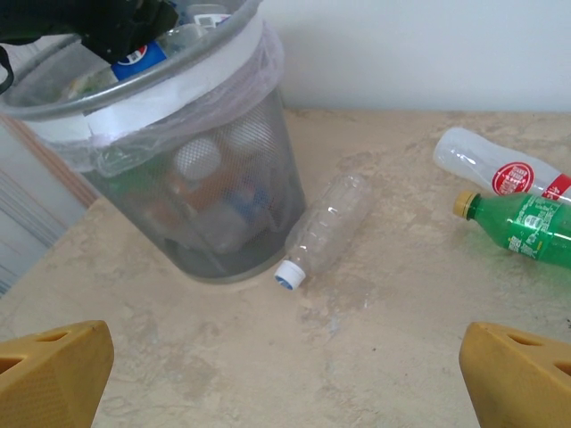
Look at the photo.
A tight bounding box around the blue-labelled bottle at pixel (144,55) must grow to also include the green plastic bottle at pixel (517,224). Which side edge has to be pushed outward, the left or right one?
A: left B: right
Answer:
B
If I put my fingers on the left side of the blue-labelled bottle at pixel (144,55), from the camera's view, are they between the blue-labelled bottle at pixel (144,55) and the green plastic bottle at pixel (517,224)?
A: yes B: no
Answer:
B
